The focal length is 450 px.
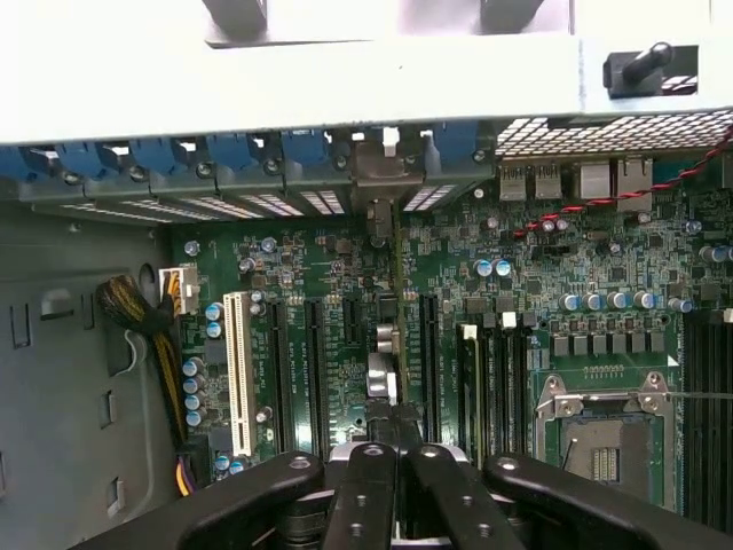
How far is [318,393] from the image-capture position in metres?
0.247

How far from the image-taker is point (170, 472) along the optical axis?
0.788 ft

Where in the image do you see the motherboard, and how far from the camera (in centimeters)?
(573, 287), 24.2 centimeters

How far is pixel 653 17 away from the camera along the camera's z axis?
0.840 ft

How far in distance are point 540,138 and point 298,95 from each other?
0.115 metres

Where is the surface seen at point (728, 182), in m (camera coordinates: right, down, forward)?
(0.178, -0.048, 0.218)

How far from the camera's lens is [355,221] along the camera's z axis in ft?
0.795

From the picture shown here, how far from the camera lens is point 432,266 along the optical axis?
0.243 m

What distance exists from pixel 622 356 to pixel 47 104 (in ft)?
0.882

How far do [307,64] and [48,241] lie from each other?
12.4 centimetres

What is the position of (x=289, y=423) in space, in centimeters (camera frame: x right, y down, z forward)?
(-4.2, 7.8, 24.7)

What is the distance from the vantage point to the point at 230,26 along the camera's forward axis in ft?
0.814

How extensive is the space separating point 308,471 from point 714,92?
0.117 metres

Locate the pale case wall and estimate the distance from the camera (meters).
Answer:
(344, 80), 0.092 meters

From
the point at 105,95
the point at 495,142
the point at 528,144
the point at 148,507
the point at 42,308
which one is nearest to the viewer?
the point at 105,95

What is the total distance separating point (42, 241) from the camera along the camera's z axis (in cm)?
15.5

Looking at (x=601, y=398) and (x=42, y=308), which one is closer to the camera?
(x=42, y=308)

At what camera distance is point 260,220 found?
242mm
